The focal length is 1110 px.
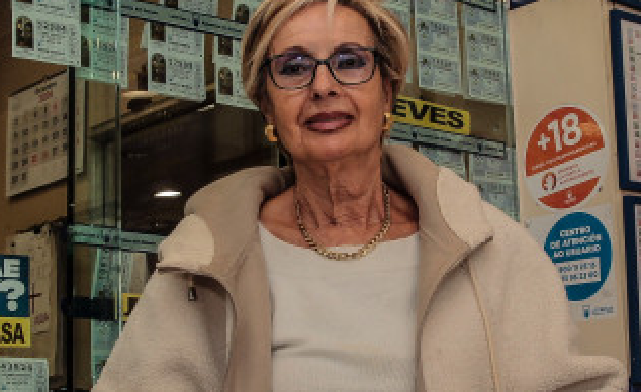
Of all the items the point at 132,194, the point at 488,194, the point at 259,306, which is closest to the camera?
the point at 259,306

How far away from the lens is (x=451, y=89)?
307cm

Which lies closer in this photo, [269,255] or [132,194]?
[269,255]

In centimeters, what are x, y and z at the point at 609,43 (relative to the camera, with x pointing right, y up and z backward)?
(75, 39, -288)

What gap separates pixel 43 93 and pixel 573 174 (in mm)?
1384

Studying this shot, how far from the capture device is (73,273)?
224cm

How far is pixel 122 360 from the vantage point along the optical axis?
163 centimetres

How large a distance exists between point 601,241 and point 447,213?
1.23 m

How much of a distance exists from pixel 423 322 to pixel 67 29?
1118 mm

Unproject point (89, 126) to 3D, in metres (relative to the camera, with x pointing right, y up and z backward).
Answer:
(-0.47, 0.14, -2.33)

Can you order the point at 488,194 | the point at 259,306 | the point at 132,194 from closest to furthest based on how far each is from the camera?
1. the point at 259,306
2. the point at 132,194
3. the point at 488,194

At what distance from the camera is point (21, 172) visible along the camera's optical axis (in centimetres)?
231

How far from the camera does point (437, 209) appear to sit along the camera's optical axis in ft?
5.55

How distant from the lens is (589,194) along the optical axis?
2861 millimetres

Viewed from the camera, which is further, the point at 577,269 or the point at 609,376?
the point at 577,269

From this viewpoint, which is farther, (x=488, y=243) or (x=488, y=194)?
(x=488, y=194)

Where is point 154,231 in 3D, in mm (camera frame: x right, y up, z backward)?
(-359, -78, -2422)

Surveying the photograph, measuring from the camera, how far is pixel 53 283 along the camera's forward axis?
220 cm

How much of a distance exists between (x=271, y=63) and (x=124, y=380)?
0.52 m

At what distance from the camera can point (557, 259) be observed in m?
2.90

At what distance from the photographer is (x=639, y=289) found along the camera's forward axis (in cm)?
274

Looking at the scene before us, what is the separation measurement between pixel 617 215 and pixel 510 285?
119 cm

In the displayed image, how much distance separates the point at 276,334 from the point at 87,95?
95cm
